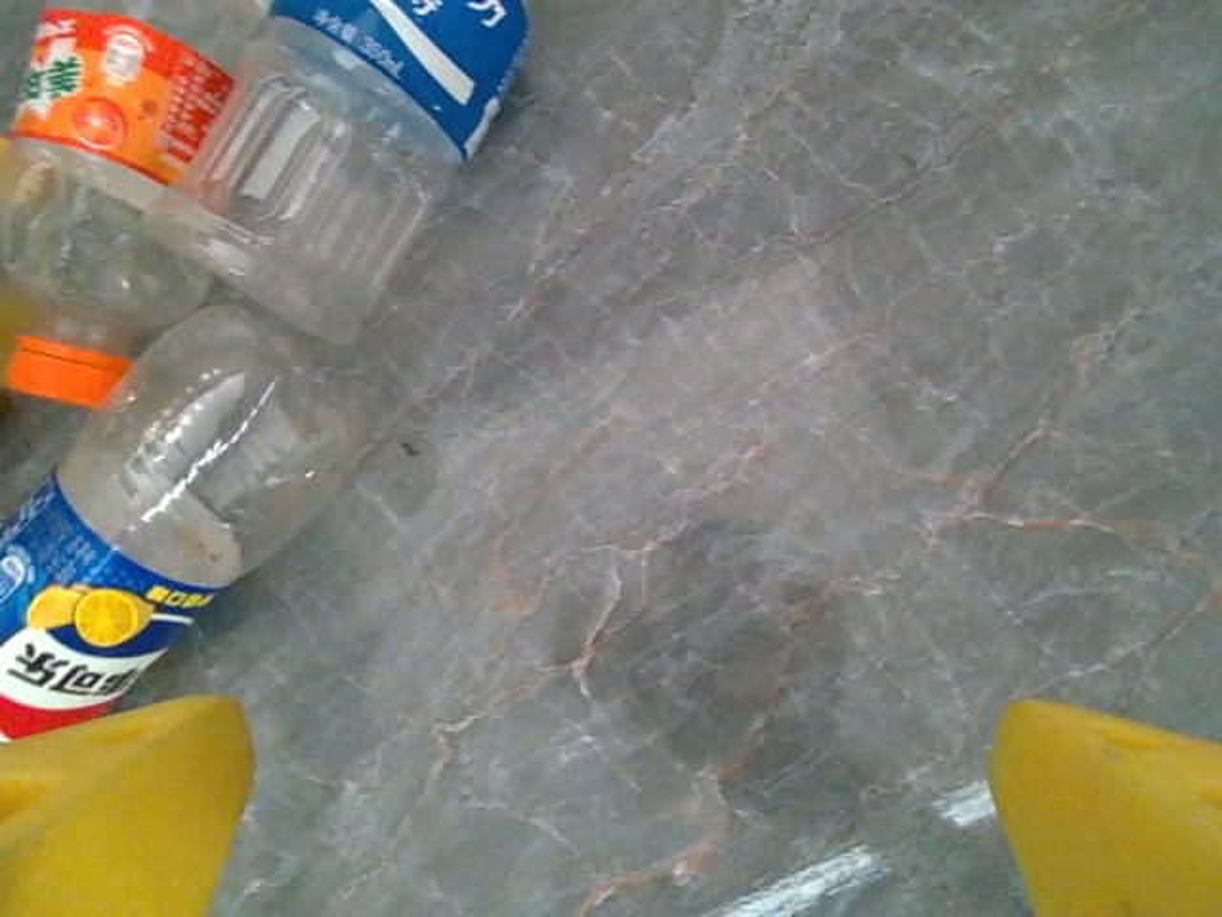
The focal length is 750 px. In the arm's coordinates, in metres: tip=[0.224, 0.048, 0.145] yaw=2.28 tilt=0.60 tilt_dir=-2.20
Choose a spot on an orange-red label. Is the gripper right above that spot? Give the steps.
Orange-red label: at (117, 90)
Spot straight below the gripper: (688, 627)
Error right in the picture ≈ -0.158 m
Error up in the picture ≈ 0.152 m
Picture right, in the arm's axes = (cos(yaw), sin(yaw)) = (cos(2.28), sin(2.28)) = (-0.651, 0.759)
Picture up, in the arm's axes = (-sin(yaw), cos(yaw)) = (-0.759, -0.651)
Move = error right × picture right + error up × picture up = -0.158 × (-0.651, 0.759) + 0.152 × (-0.759, -0.651) = (-0.013, -0.219) m
New position = tip + move = (0.224, 0.048) + (-0.013, -0.219) = (0.211, -0.171) m
Length of the move = √((-0.013)² + (-0.219)²) = 0.219 m
Lined up (within 0.02 m)? 0.219 ≥ 0.02, so no
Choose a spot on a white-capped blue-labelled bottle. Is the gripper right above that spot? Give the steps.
White-capped blue-labelled bottle: at (363, 100)
Spot straight below the gripper: (688, 627)
Error right in the picture ≈ -0.086 m
Error up in the picture ≈ 0.147 m
Picture right, in the arm's axes = (cos(yaw), sin(yaw)) = (cos(2.28), sin(2.28)) = (-0.651, 0.759)
Picture up, in the arm's axes = (-sin(yaw), cos(yaw)) = (-0.759, -0.651)
Move = error right × picture right + error up × picture up = -0.086 × (-0.651, 0.759) + 0.147 × (-0.759, -0.651) = (-0.056, -0.161) m
New position = tip + move = (0.224, 0.048) + (-0.056, -0.161) = (0.168, -0.113) m
Length of the move = √((-0.056)² + (-0.161)²) = 0.170 m
Lined up (within 0.02 m)? 0.170 ≥ 0.02, so no
